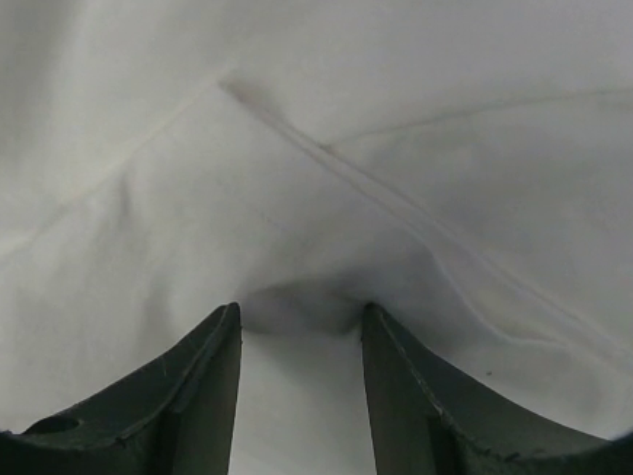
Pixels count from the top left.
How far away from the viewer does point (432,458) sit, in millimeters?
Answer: 68 millimeters.
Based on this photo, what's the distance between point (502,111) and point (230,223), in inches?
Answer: 2.8 inches.
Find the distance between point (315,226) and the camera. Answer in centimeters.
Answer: 14.6 centimeters.
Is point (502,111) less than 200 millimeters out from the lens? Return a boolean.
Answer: True
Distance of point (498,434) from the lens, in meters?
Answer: 0.067 meters.
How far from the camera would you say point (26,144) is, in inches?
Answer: 6.3 inches.
